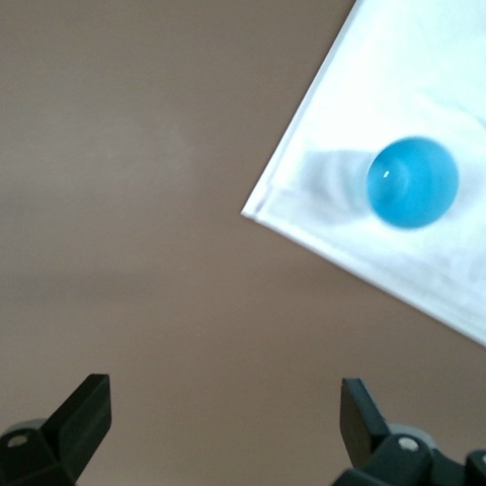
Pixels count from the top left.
Tapping the white cloth at (472,75) on its left edge sends it which way, away from the centre or toward the centre of the image?
Away from the centre.
To hide the part of the white cloth at (472,75), which half of the photo should you cover, the left or right?
Right.
